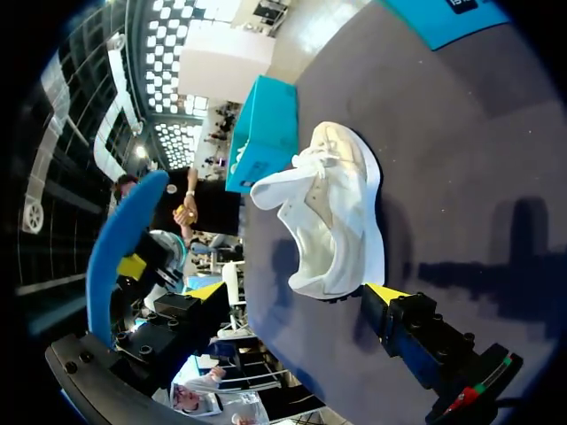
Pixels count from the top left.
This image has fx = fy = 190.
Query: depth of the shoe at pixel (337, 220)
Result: The camera is separated from the shoe at pixel (337, 220) by 20.6 cm.
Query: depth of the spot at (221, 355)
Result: The camera is separated from the spot at (221, 355) by 221.0 cm.
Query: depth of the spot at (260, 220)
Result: The camera is separated from the spot at (260, 220) by 71.7 cm.
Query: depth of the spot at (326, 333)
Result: The camera is separated from the spot at (326, 333) by 32.0 cm.
